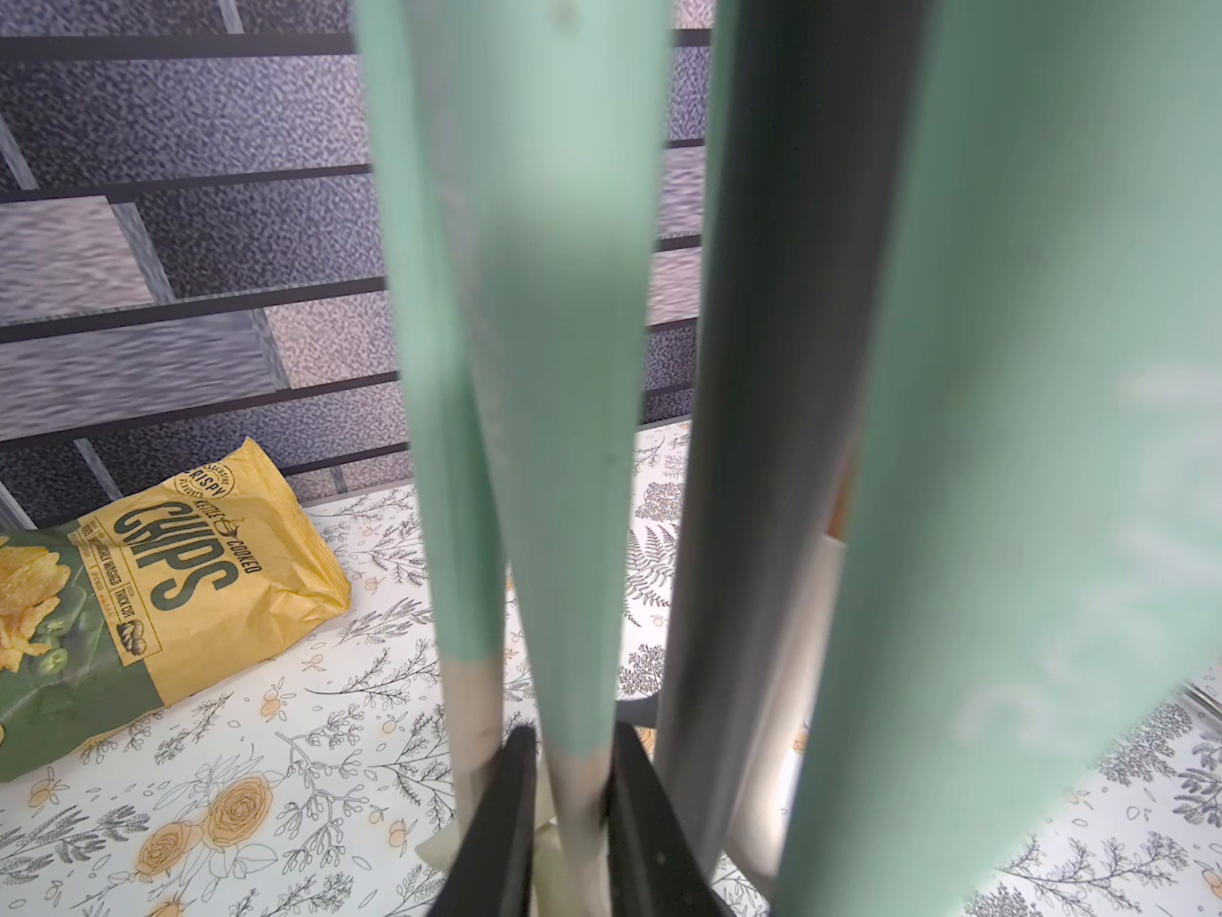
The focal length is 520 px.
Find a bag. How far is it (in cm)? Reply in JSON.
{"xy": [75, 625], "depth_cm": 33.6}
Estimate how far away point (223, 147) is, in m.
0.410
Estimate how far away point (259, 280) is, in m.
0.465
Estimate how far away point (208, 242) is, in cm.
43.8
